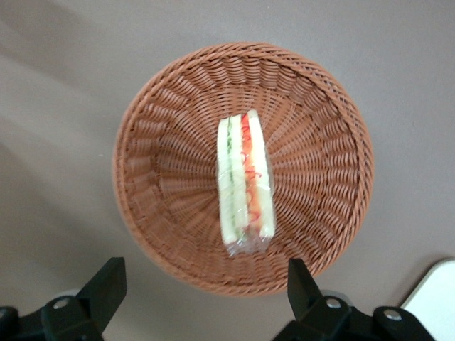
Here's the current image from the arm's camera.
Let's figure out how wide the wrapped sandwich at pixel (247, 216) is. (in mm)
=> ~51 mm
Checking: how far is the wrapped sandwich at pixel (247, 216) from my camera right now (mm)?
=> ~247 mm
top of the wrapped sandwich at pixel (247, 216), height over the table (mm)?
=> ~130 mm
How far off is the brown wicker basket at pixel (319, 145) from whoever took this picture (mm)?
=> ~336 mm
